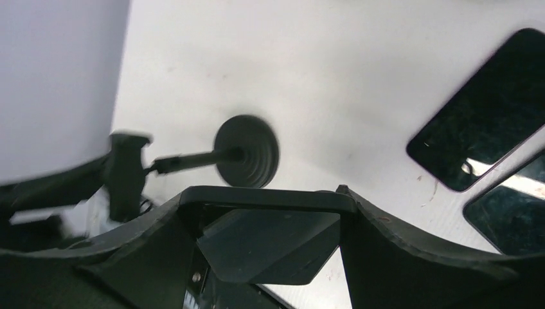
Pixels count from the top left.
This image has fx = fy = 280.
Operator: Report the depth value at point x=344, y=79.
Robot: 0.330 m
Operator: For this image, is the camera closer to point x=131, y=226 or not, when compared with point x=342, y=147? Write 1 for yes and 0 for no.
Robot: 1
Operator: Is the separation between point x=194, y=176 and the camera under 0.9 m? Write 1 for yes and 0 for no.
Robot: 1
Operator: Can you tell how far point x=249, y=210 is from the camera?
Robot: 0.105 m
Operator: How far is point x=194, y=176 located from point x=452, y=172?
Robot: 0.375 m
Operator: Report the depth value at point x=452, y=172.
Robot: 0.273 m
